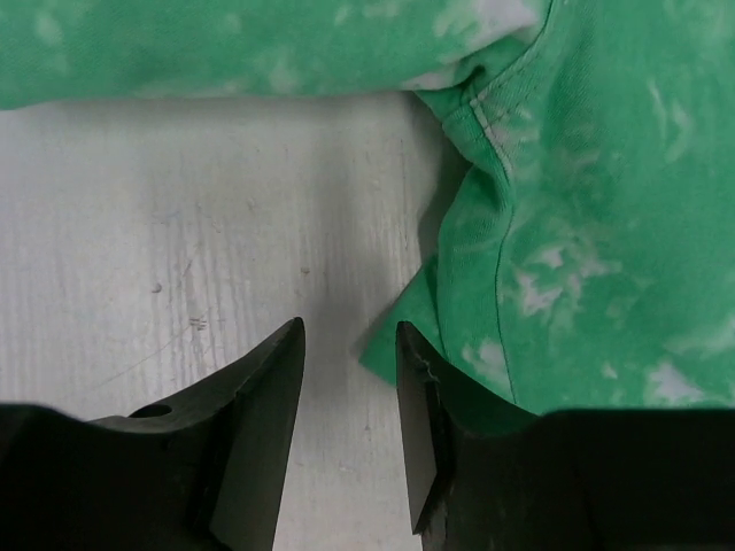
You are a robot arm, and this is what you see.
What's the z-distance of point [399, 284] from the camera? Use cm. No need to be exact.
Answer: Roughly 18 centimeters
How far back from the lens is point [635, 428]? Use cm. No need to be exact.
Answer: Roughly 3 centimeters
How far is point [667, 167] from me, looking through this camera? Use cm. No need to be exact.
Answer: Roughly 15 centimeters
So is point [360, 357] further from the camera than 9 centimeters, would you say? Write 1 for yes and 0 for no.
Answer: 1
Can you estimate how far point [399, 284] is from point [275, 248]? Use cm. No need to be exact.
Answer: Roughly 5 centimeters
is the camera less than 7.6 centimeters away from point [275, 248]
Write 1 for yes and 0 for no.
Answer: 0
